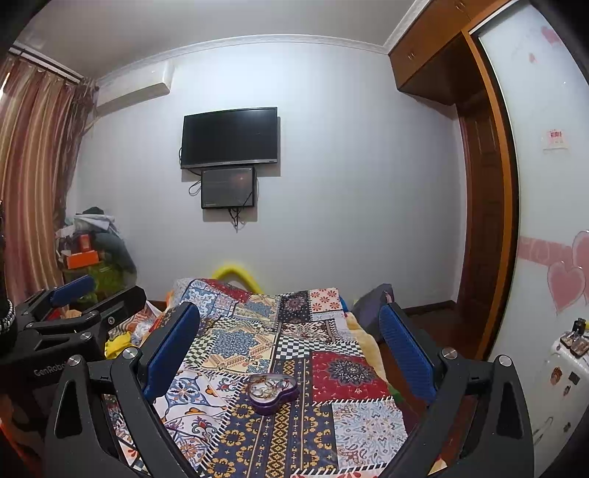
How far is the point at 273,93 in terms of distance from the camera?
4.907 feet

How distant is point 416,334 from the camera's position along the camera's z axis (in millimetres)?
92

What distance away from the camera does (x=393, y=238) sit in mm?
1688

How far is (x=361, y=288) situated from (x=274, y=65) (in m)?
1.981

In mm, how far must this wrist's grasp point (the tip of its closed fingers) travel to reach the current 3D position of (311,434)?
301

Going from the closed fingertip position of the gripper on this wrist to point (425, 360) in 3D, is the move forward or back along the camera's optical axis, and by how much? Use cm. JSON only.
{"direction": "back", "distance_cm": 5.3}

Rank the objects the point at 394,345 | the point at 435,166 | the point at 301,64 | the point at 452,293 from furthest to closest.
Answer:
the point at 452,293 → the point at 435,166 → the point at 301,64 → the point at 394,345

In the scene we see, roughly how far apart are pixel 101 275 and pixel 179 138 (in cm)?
124.2

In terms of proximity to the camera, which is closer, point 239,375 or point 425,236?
point 239,375

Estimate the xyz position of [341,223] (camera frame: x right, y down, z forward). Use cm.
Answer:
(40.6, -15.0, 165.5)

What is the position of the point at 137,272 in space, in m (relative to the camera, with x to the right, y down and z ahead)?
(-1.295, 0.252, 1.656)

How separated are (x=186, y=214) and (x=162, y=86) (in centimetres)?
116.4

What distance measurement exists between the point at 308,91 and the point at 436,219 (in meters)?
1.522

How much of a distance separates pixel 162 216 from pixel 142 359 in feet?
5.923

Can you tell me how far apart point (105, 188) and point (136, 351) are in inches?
87.34

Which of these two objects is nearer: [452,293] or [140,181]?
[140,181]

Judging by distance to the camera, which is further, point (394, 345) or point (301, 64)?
point (301, 64)

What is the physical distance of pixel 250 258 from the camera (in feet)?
5.492

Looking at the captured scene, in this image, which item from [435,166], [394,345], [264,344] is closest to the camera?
[394,345]

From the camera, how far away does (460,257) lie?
1698 mm

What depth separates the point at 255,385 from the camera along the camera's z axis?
0.391m

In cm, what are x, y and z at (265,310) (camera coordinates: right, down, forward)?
(-9.0, 28.8, 94.7)

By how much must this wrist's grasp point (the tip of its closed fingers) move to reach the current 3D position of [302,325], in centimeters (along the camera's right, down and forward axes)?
(5.7, 28.2, 71.4)

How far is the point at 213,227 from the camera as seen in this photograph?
163.4 cm

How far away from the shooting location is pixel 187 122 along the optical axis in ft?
4.705

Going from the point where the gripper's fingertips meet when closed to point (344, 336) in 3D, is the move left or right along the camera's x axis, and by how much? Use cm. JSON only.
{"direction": "right", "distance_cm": 18.7}

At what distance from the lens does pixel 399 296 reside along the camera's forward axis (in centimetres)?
176.9
